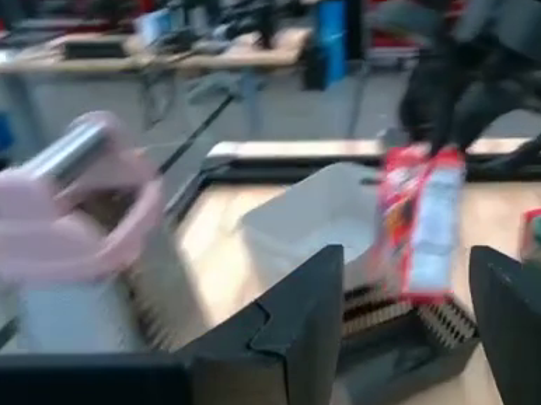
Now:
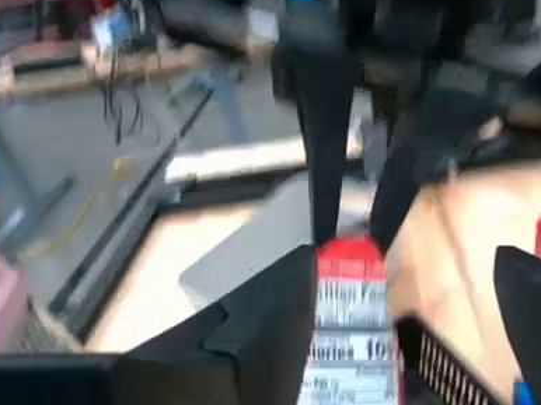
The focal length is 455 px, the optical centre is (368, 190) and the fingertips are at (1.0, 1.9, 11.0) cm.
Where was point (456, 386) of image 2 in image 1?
[448, 319]
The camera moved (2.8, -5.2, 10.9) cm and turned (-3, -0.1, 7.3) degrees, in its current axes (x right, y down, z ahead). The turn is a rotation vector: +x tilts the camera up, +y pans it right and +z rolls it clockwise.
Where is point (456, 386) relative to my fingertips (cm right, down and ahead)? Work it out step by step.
Match in image 1: (448, 319)
Lens distortion: small
With the camera's turn undone = (448, 319) rotated by (3, 0.1, -7.3) degrees = (462, 283)
Shift in y = 283 − 386 = -103 px
Pixels from centre = 283 − 190 = 93 px
Depth = (focal length × move down − pixels from centre × move ahead) / shift = (455 × (-5.2) − 93 × 10.9) / (-103) = (-2366 − 1013.7) / (-103) = -3379.7 / (-103) = 32.8 cm
Right of the camera = (x − centre x) × depth / focal length = (456 − 368) × 32.8 / 455 = 6.3 cm
Down from the camera = (y − centre y) × depth / focal length = (386 − 190) × 32.8 / 455 = 14.1 cm
From the fingertips = (right, down, depth) − fingertips = (6.3, 14.1, 32.8) − (1.0, 1.9, 11.0) = (5.3, 12.2, 21.8) cm
Is that point where the fingertips would close? no
